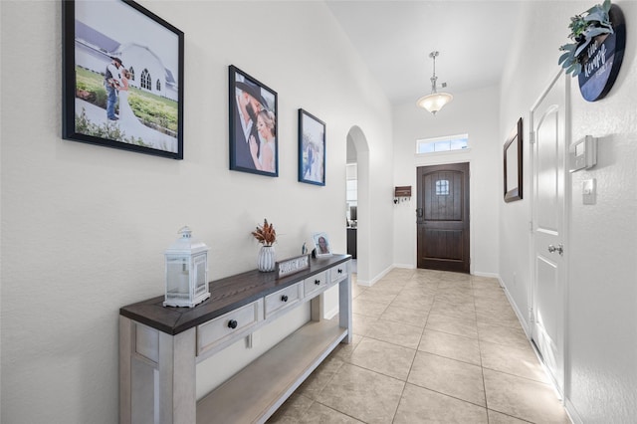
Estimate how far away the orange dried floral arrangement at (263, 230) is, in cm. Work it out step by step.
Endpoints: (255, 227), (273, 244)
Real size ≈ 16.7 cm
Size in pixels = √((273 - 255)² + (244 - 227)²) = 25 px
Focal length ≈ 260 px
Distance from the camera = focal length · real size / size in pixels = 260 · 16.7 / 25 = 173.7 cm
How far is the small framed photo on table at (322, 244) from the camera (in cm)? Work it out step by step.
Endpoints: (319, 232), (323, 256)
Real size ≈ 21.6 cm
Size in pixels = √((323 - 319)² + (256 - 232)²) = 24 px
Distance from the camera = focal length · real size / size in pixels = 260 · 21.6 / 24 = 234.0 cm
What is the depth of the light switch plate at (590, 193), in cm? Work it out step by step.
Endpoints: (589, 178), (589, 205)
Real size ≈ 13.2 cm
Size in pixels = 205 - 178 = 27 px
Distance from the camera = focal length · real size / size in pixels = 260 · 13.2 / 27 = 127.1 cm
